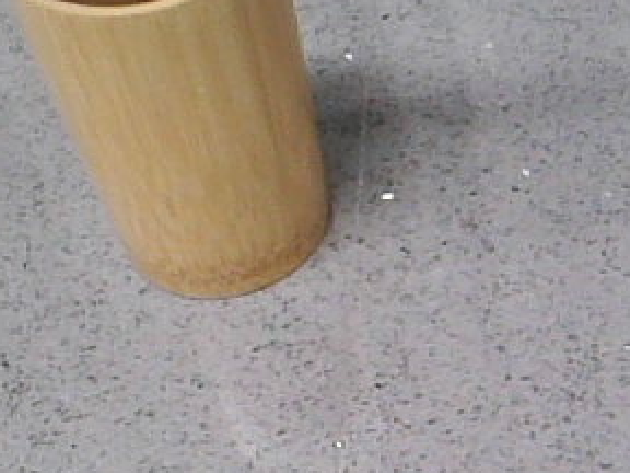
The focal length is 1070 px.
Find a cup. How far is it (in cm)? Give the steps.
Position in the image: (171, 66)
Edge pixels: (65, 117), (294, 12)
Size in the image = sqrt((294 - 65)^2 + (117 - 12)^2) = 252 px
Actual size ≈ 7.4 cm
Depth = focal length * actual size / size in the image = 1070 * 7.4 / 252 = 31.4 cm
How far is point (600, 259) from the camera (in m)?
0.382
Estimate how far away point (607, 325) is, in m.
0.365
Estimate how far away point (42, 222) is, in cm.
41.1
